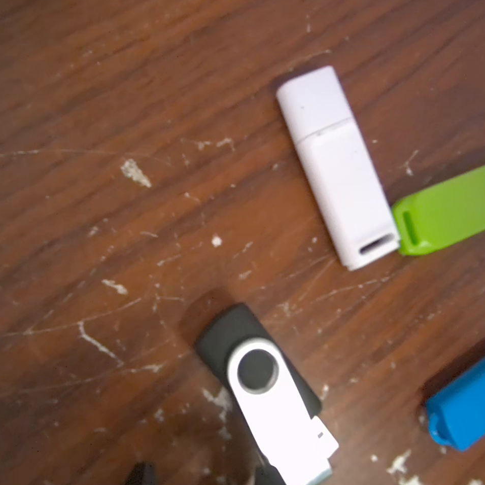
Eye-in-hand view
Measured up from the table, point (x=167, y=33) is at 0 millimeters.
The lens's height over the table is 100 millimeters.
